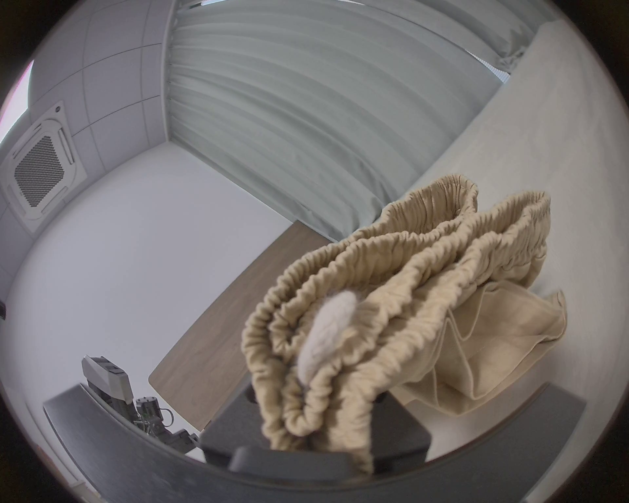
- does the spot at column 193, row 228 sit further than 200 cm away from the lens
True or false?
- False.
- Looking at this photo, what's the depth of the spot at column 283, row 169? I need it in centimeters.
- 115.5 cm.
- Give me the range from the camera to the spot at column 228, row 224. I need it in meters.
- 1.218 m.
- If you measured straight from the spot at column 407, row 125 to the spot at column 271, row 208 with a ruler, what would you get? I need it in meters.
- 1.162 m.
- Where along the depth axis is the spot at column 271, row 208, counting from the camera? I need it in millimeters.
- 1425 mm.
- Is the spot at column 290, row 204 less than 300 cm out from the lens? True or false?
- True.
